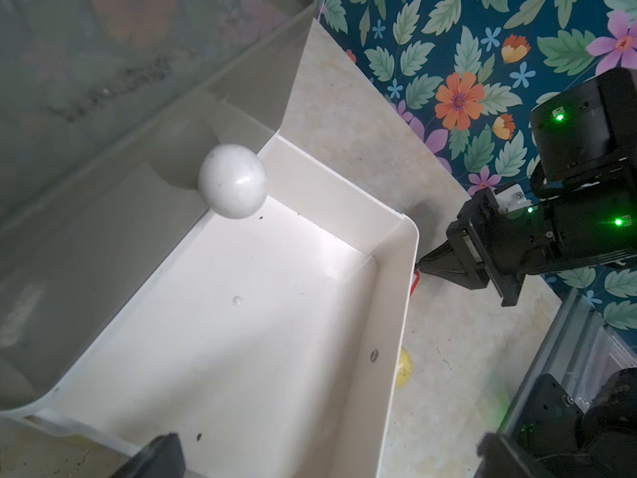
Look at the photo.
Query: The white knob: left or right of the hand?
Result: Left.
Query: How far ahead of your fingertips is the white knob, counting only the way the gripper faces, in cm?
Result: 6.7 cm.
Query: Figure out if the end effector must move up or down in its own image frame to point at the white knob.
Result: Up.
